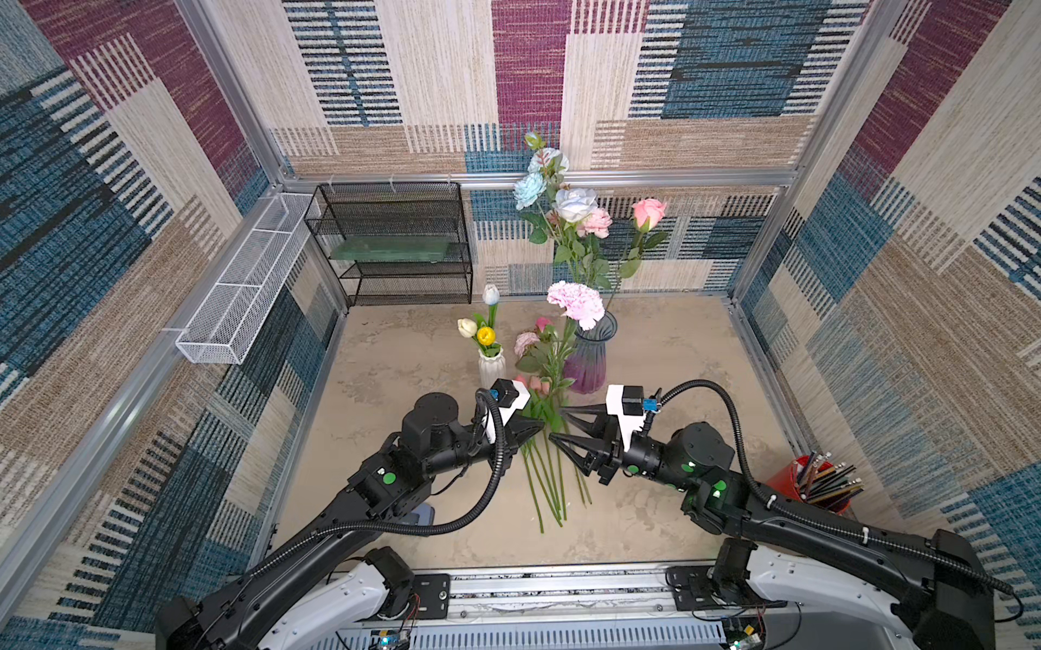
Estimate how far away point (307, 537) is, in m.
0.453
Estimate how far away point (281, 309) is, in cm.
97.1
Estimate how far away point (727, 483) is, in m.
0.564
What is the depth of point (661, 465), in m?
0.571
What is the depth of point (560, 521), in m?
0.836
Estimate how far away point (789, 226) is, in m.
1.030
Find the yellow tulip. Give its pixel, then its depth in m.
(486, 336), 0.737 m
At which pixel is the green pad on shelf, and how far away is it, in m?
(352, 248), 1.001 m
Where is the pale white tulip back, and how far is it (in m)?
(490, 294), 0.814 m
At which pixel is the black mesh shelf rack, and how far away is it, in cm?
(382, 241), 108.8 cm
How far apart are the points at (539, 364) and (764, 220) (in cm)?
70.2
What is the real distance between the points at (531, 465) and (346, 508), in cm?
47.6
